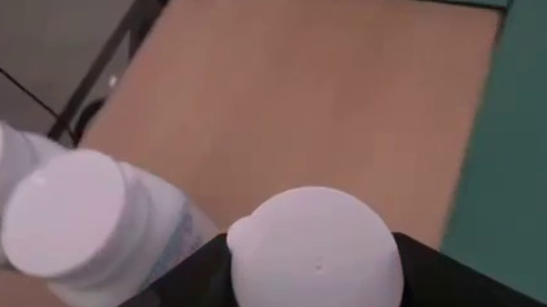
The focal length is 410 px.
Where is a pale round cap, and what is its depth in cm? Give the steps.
Pixel: (69, 198)
Edges: (8, 256), (121, 172)
Size in the image = √((121 - 8)² + (256 - 172)²) = 141 px
True size ≈ 3.8 cm
Distance = focal length × true size / size in the image = 410 × 3.8 / 141 = 11.0 cm
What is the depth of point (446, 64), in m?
0.199
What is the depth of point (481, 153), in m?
0.331
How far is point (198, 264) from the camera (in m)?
0.085
